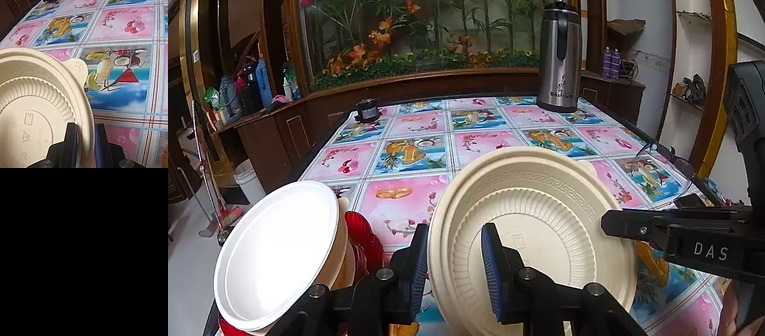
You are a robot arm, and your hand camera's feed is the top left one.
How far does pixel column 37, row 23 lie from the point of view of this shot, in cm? In this image, the depth of pixel column 37, row 23 is roughly 51.6 cm.
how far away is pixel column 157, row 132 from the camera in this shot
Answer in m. Relative to the camera, pixel column 157, row 132 sits at a depth of 0.193 m.
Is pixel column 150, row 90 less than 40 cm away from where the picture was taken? Yes.
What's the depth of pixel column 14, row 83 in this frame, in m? Pixel column 14, row 83 has a depth from the camera of 0.171 m.
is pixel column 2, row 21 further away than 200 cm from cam No.
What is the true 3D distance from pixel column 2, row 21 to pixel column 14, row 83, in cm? Pixel column 14, row 83 lies at a distance from pixel column 2, row 21 of about 169.3 cm.
